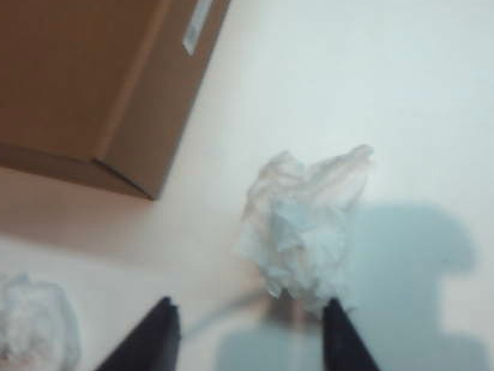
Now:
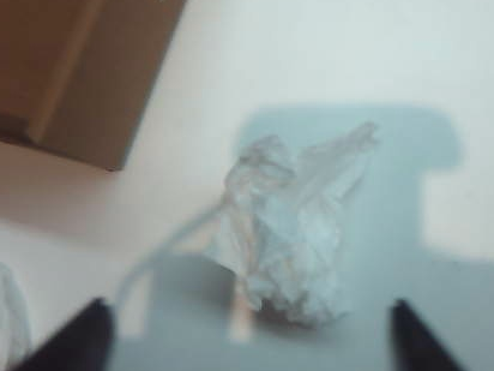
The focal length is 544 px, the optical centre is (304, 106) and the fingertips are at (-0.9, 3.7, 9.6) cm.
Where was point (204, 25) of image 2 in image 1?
[225, 76]
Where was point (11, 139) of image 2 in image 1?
[67, 178]
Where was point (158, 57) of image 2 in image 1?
[189, 102]
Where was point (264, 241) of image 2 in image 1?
[281, 231]
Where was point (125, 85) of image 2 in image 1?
[164, 123]
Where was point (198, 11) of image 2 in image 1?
[220, 66]
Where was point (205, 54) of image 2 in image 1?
[227, 98]
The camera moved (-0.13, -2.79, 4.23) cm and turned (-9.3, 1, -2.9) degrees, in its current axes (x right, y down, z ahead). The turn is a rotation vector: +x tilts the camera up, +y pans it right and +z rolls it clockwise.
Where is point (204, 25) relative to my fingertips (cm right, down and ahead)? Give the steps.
Match in image 1: (225, 76)
Lens distortion: small
Without the rotation = (225, 76) rotated by (9.3, -1, 2.9) degrees = (217, -19)
Shift in y = -19 - 25 = -44 px
Pixels from centre = -19 - 106 = -125 px
Depth = (focal length * move down - pixels from centre * move ahead) / shift = (544 * (-2.79) - (-125) * 4.23) / (-44) = (-1517.76 - (-528.75)) / (-44) = -989.01 / (-44) = 22.5 cm
Right of the camera = (x - centre x) * depth / focal length = (204 - 304) * 22.5 / 544 = -4.1 cm
Down from the camera = (y - centre y) * depth / focal length = (25 - 106) * 22.5 / 544 = -3.4 cm
Offset = (right, down, depth) - fingertips = (-4.1, -3.4, 22.5) - (-0.9, 3.7, 9.6) = (-3.2, -7.1, 12.9) cm
Between the fingers? no
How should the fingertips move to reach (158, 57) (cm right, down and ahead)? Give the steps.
Match in image 1: (189, 102)
Lens distortion: small
Without the rotation = (189, 102) rotated by (9.3, -1, 2.9) degrees = (180, 6)
Shift in y = 6 - 57 = -51 px
Pixels from centre = 6 - 106 = -100 px
Depth = (focal length * move down - pixels from centre * move ahead) / shift = (544 * (-2.79) - (-100) * 4.23) / (-51) = (-1517.76 - (-423)) / (-51) = -1094.76 / (-51) = 21.5 cm
Right of the camera = (x - centre x) * depth / focal length = (158 - 304) * 21.5 / 544 = -5.8 cm
Down from the camera = (y - centre y) * depth / focal length = (57 - 106) * 21.5 / 544 = -1.9 cm
Offset = (right, down, depth) - fingertips = (-5.8, -1.9, 21.5) - (-0.9, 3.7, 9.6) = (-4.9, -5.6, 11.9) cm
Between the fingers? no
